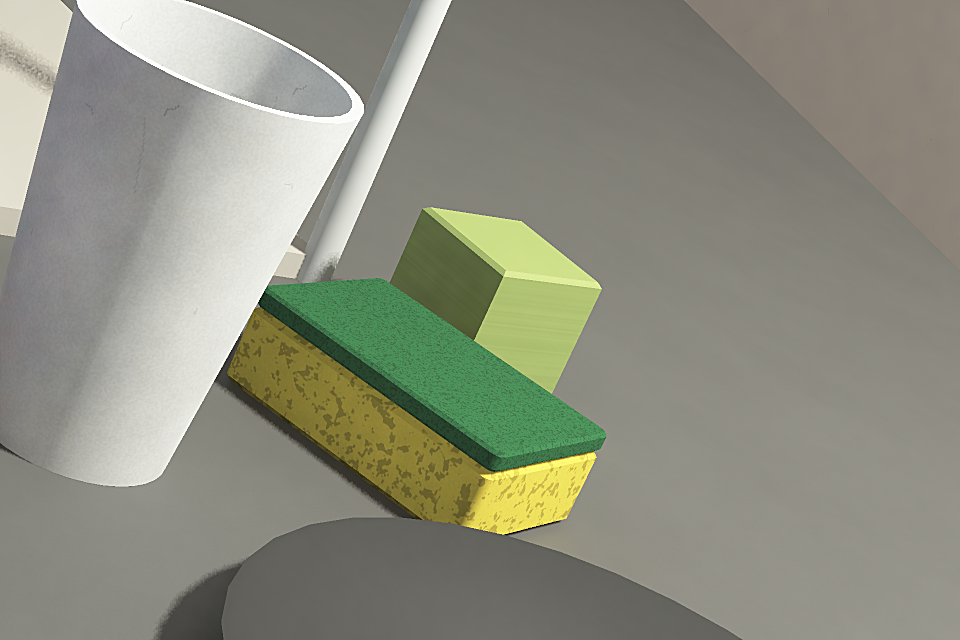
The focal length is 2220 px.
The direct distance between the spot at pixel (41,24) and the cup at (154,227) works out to fourteen inches.
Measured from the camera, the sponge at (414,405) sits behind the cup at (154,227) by three inches.
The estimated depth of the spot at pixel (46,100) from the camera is thirty inches.
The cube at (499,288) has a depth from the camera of twenty-seven inches.
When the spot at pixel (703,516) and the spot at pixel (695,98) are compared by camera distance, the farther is the spot at pixel (695,98).
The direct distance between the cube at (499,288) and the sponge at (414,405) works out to four inches.
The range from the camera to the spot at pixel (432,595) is twenty-one inches.
